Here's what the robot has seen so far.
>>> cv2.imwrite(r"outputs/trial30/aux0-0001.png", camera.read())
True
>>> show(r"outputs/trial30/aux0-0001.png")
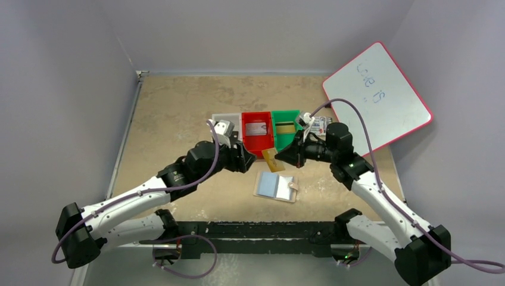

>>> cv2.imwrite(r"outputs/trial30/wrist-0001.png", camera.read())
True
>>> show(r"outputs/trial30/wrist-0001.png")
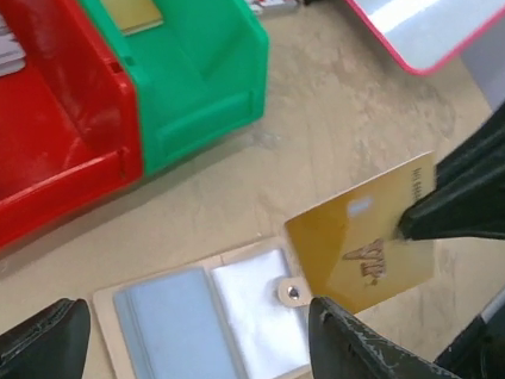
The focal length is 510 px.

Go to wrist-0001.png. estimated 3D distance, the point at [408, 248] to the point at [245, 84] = 23 centimeters.
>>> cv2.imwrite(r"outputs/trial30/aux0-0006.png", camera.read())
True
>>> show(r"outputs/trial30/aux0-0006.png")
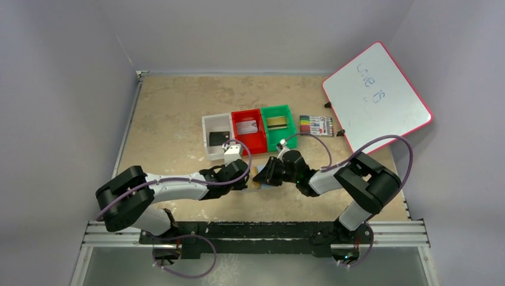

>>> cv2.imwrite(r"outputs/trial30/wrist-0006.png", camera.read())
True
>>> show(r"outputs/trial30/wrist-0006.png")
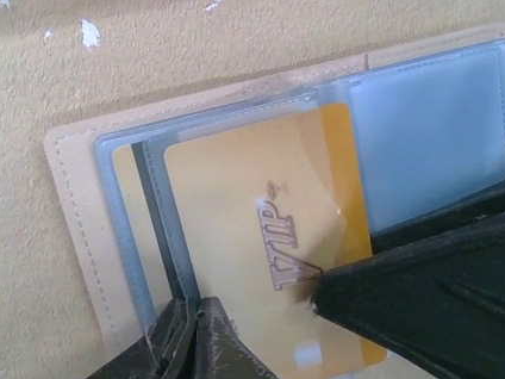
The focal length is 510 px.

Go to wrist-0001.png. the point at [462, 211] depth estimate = 19 centimeters.
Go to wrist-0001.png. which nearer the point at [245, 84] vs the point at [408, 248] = The point at [408, 248].
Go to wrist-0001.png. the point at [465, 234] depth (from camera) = 19 centimeters.
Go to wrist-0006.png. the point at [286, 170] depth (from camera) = 16 centimeters.
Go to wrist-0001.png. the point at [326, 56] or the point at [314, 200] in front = The point at [314, 200].
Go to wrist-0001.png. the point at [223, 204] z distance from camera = 40 centimeters.
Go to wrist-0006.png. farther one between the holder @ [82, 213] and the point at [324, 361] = The point at [324, 361].
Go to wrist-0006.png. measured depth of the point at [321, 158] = 16 centimeters.
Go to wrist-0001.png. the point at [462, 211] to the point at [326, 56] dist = 37 centimeters.
